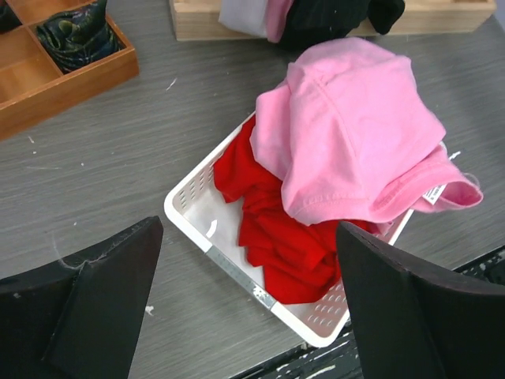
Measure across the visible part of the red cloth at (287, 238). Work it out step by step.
True span ≈ 19.3 cm
Endpoints: (222, 156), (328, 289)
Span in the image = √((328 - 222)² + (289 - 156)²) = 170 px
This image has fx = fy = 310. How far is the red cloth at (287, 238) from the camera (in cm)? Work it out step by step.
Distance = focal length · true span / span in the image = 310 · 19.3 / 170 = 35.2 cm
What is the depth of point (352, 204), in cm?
25.3
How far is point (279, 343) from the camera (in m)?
0.35
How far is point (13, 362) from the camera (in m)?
0.06
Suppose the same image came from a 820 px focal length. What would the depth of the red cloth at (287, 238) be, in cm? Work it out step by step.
Distance = focal length · true span / span in the image = 820 · 19.3 / 170 = 93.1 cm
